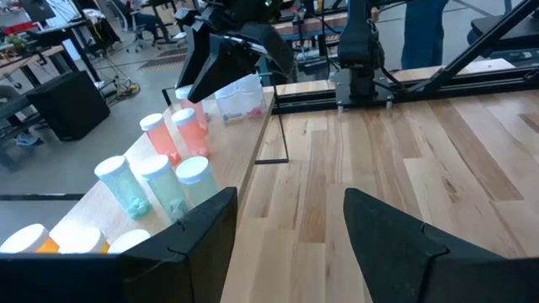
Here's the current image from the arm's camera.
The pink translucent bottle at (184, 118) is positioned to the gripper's left.
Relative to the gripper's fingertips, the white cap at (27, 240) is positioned 0.179 m left, 0.065 m down and 0.058 m forward.
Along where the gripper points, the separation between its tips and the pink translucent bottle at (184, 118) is 0.202 m.
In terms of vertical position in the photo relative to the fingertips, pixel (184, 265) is further down.
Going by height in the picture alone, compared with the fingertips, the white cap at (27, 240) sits lower.
